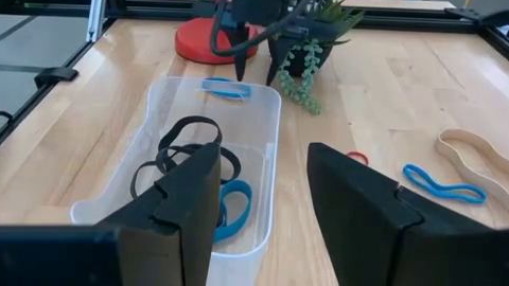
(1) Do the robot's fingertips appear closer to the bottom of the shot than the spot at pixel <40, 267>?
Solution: No.
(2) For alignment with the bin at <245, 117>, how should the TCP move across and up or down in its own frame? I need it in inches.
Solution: Right: 0.4 inches; down: 4.9 inches.
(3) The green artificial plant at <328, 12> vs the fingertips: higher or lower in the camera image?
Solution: Higher.
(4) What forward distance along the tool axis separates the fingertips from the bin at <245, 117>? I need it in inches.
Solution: 12.4 inches.
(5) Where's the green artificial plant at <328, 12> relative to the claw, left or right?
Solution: Right.
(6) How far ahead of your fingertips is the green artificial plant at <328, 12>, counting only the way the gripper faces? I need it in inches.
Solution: 15.3 inches.
